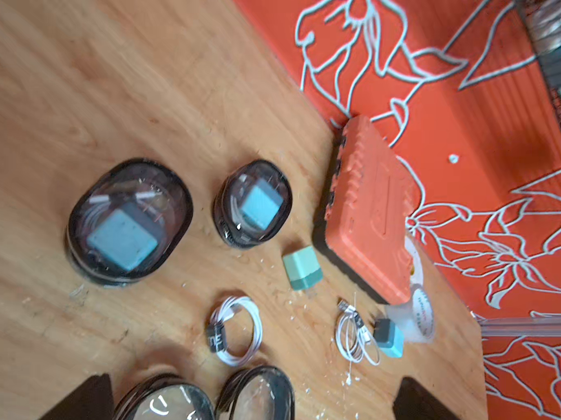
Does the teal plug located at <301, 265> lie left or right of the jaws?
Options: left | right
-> right
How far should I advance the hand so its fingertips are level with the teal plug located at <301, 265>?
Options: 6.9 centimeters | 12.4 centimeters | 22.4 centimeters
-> 22.4 centimeters
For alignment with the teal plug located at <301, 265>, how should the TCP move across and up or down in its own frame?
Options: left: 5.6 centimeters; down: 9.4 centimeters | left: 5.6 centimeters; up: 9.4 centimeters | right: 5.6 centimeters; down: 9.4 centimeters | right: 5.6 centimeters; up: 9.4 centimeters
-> right: 5.6 centimeters; down: 9.4 centimeters
